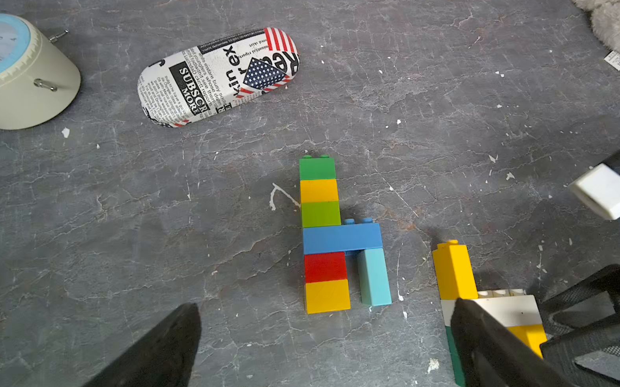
Operator: From this vantage point, how far off is pixel 24,327? No need to be exact.
Robot: 21 cm
Operator: Give me the depth of pixel 460,208. No need to be exact.
Robot: 26 cm
Operator: which one closer to camera, pixel 120,31 or pixel 493,261?
Robot: pixel 493,261
Operator: Out of pixel 594,52 and pixel 143,321, which is closer in?
Robot: pixel 143,321
